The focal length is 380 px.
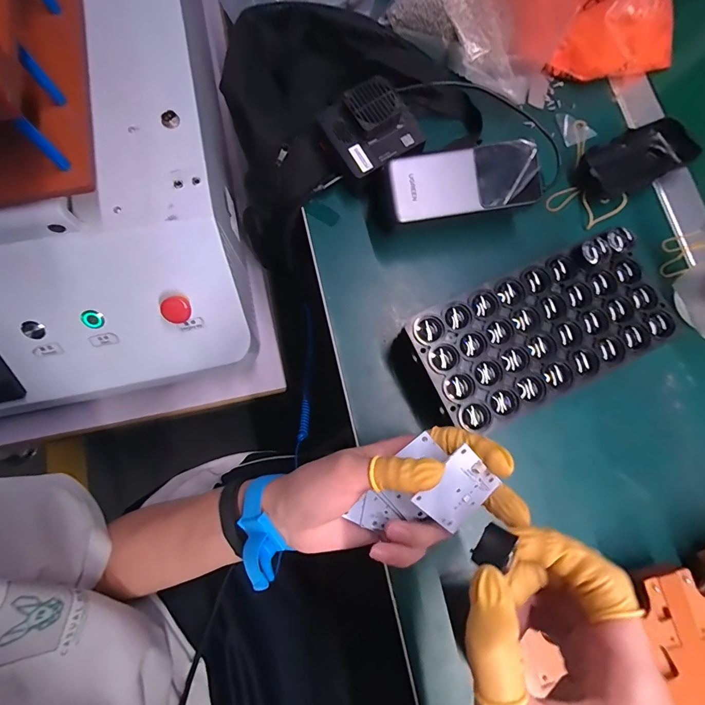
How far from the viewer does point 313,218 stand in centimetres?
35.7

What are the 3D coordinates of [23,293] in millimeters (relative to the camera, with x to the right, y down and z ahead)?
(-323, -58, 377)

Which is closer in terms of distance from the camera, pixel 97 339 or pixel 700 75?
pixel 97 339

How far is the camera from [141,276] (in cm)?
39.5

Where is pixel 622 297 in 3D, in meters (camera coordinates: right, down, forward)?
(0.207, -0.042, 0.295)

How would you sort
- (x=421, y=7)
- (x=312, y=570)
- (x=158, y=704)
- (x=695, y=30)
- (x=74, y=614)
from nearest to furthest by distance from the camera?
(x=74, y=614) < (x=158, y=704) < (x=421, y=7) < (x=312, y=570) < (x=695, y=30)

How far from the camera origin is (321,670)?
46.2cm

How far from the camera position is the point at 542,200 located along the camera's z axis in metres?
0.369

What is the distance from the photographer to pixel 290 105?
36.0 cm

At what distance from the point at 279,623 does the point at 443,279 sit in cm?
43.9

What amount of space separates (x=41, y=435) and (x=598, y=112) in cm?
76.1

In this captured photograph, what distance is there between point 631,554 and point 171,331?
1.571ft

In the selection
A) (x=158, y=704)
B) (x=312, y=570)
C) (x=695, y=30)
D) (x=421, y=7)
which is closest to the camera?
(x=158, y=704)

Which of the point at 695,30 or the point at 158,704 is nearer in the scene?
the point at 158,704

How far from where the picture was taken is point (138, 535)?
1.085 feet

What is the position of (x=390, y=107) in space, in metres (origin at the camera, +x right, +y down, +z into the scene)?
(0.033, -0.212, 0.333)

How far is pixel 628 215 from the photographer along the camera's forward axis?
14.72 inches

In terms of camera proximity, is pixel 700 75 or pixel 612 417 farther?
pixel 700 75

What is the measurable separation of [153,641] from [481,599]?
0.308 metres

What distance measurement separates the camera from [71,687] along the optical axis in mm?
263

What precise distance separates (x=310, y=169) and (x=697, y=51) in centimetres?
90.8

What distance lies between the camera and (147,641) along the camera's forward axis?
317 millimetres

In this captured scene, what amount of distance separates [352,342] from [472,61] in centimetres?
29.3
